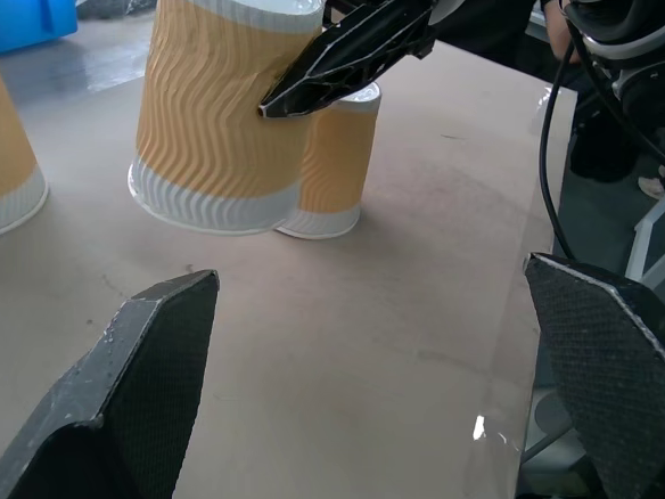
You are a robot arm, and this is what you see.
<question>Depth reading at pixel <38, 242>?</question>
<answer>227mm</answer>
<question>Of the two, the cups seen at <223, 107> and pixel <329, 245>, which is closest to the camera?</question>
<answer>the cups seen at <223, 107></answer>
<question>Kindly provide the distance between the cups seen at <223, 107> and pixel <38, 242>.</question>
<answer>137mm</answer>
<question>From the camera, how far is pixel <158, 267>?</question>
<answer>231mm</answer>
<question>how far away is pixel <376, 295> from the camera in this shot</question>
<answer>253mm</answer>
